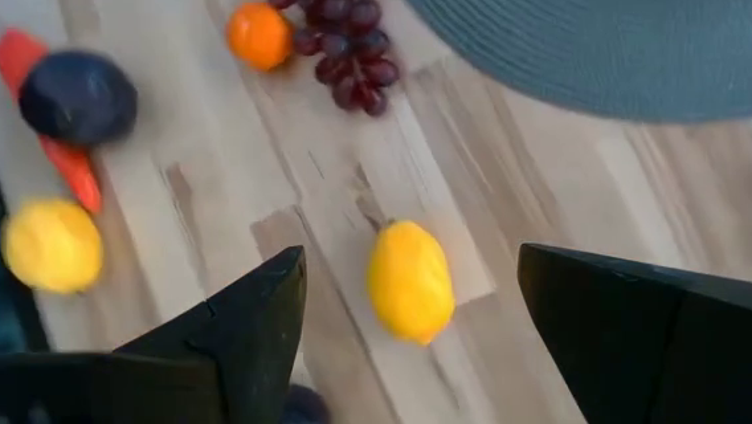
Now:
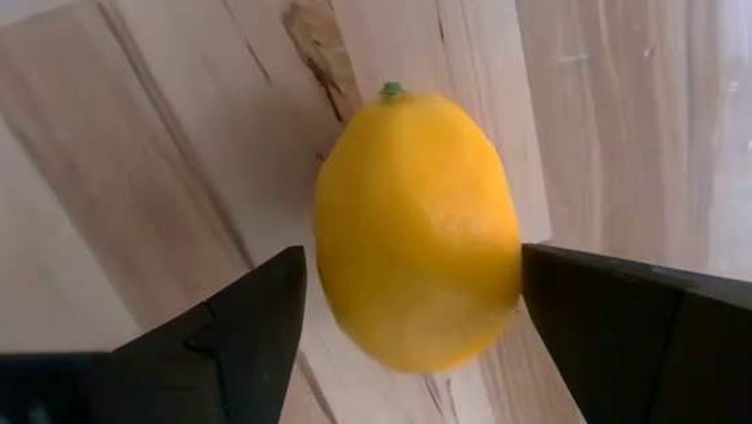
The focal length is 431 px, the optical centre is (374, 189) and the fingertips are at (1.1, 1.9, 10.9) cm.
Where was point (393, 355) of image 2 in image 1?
[399, 328]
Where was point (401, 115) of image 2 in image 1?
[391, 227]
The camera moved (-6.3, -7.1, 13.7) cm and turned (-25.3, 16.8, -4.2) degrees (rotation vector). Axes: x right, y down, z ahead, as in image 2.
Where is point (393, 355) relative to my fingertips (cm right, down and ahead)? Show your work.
In image 1: (399, 328)
Lens distortion: small
With the camera's turn undone = (399, 328) rotated by (25.3, -16.8, 4.2) degrees = (267, 129)
Parallax in y = 129 - 355 = -226 px
Pixels from centre = 129 - 189 = -60 px
Depth = (focal length × move down - pixels from centre × move ahead) / parallax = (431 × (-7.1) - (-60) × 13.7) / (-226) = (-3060.1 - (-822)) / (-226) = -2238.1 / (-226) = 9.9 cm
Right of the camera = (x - centre x) × depth / focal length = (393 - 374) × 9.9 / 431 = 0.4 cm
Down from the camera = (y - centre y) × depth / focal length = (355 - 189) × 9.9 / 431 = 3.8 cm
Offset = (right, down, depth) - fingertips = (0.4, 3.8, 9.9) - (1.1, 1.9, 10.9) = (-0.7, 1.9, -1.0) cm
Between the fingers? maybe
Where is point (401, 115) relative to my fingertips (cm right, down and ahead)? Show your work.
In image 1: (391, 227)
Lens distortion: small
With the camera's turn undone = (391, 227) rotated by (25.3, -16.8, 4.2) degrees = (262, 23)
Parallax in x = 262 - 401 = -139 px
Pixels from centre = 262 - 374 = -112 px
Depth = (focal length × move right - pixels from centre × move ahead) / parallax = (431 × (-6.3) - (-112) × 13.7) / (-139) = (-2715.3 - (-1534.4)) / (-139) = -1180.9 / (-139) = 8.5 cm
Right of the camera = (x - centre x) × depth / focal length = (401 - 374) × 8.5 / 431 = 0.5 cm
Down from the camera = (y - centre y) × depth / focal length = (115 - 189) × 8.5 / 431 = -1.5 cm
Offset = (right, down, depth) - fingertips = (0.5, -1.5, 8.5) - (1.1, 1.9, 10.9) = (-0.6, -3.4, -2.4) cm
Between the fingers? no
